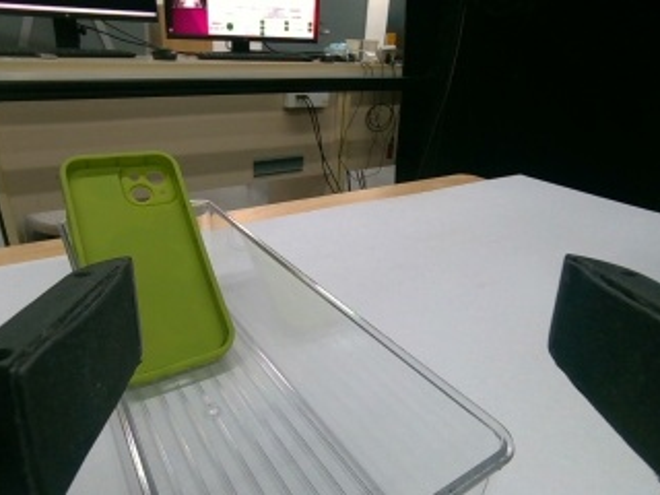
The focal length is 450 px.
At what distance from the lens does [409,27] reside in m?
1.523

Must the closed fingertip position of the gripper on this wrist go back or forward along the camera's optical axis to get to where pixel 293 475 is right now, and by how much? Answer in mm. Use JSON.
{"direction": "forward", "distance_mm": 86}

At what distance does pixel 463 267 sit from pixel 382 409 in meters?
0.232

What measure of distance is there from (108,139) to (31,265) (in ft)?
3.584

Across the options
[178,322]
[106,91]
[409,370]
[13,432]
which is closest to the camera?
[13,432]

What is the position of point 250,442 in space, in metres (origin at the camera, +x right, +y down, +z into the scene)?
(-0.039, 0.095, 0.215)

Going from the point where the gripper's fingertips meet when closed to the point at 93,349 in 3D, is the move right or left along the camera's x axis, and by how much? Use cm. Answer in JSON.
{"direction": "left", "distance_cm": 3.9}

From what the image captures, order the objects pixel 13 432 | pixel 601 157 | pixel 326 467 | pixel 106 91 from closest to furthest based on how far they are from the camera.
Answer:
1. pixel 13 432
2. pixel 326 467
3. pixel 106 91
4. pixel 601 157

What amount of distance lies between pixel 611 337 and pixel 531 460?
6.90 inches

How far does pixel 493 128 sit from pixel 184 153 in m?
1.046

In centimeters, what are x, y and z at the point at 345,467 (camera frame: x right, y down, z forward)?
(0.7, 10.2, 20.7)

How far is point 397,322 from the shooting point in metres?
0.326

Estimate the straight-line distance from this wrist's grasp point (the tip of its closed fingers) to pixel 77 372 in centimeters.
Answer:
6.4

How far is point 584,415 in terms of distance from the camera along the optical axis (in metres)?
0.254

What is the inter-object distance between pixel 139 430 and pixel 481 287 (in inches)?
11.04

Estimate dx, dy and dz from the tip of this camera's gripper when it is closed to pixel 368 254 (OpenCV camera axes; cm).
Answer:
(3.4, 0.0, 31.3)

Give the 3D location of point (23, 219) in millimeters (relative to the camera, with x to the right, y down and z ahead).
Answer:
(-914, -83, 1262)

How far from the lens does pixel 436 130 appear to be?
161.4 cm

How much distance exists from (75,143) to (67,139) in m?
0.024

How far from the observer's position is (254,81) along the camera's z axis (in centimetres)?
117.7

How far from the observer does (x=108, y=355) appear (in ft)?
0.244

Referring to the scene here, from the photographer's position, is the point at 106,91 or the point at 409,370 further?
the point at 106,91

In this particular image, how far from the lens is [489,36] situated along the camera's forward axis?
1468 millimetres

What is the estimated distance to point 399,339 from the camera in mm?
308

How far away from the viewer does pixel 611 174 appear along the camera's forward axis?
4.008 ft

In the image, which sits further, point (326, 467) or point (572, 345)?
point (326, 467)

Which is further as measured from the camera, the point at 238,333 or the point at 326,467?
the point at 238,333
